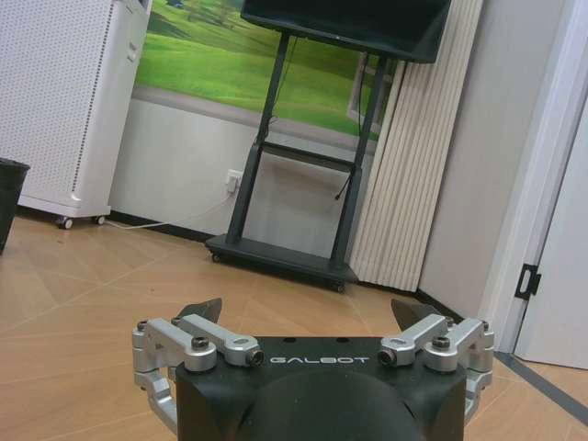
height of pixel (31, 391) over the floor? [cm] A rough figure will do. 0
